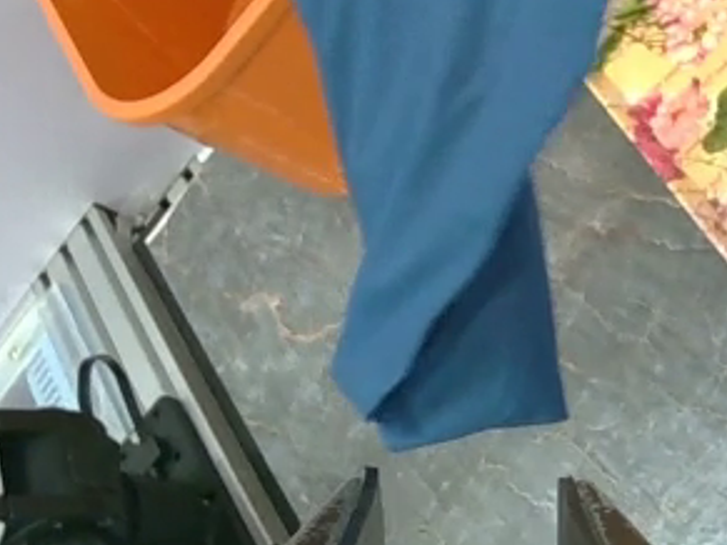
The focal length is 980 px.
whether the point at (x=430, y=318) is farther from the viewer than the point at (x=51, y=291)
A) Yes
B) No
B
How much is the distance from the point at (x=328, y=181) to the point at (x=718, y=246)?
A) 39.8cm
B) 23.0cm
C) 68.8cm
B
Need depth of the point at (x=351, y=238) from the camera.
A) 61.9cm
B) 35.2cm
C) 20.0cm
A
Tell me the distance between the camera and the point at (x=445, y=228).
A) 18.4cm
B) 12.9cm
A
